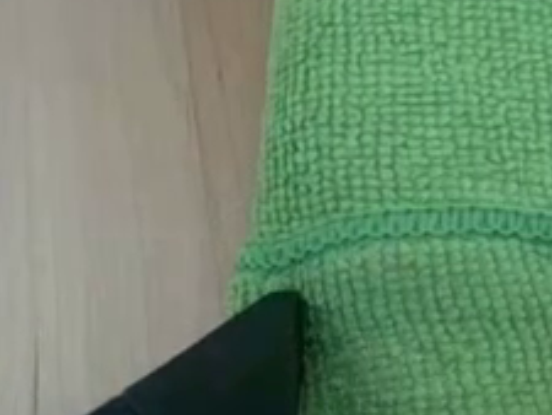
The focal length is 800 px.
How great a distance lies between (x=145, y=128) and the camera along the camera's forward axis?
5.22 inches

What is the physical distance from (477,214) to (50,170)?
0.219 ft

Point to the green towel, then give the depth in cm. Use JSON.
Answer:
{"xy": [477, 136], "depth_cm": 11.7}

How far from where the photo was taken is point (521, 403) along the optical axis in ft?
0.334

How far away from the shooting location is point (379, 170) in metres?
0.116

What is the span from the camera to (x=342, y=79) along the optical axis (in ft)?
0.404

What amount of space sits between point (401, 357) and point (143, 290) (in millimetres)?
40

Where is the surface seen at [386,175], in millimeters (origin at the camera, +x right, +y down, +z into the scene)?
(16, -5, 115)

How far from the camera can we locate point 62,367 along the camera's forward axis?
118 mm

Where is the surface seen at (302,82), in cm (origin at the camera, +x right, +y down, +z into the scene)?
(0.5, -1.9, 12.4)

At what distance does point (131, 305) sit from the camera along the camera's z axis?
0.396 feet

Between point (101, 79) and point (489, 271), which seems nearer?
point (489, 271)

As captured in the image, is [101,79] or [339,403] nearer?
[339,403]

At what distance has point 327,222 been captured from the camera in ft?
0.375

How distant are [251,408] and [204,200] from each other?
0.048 metres

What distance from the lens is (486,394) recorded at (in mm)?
103

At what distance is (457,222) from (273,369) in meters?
0.035
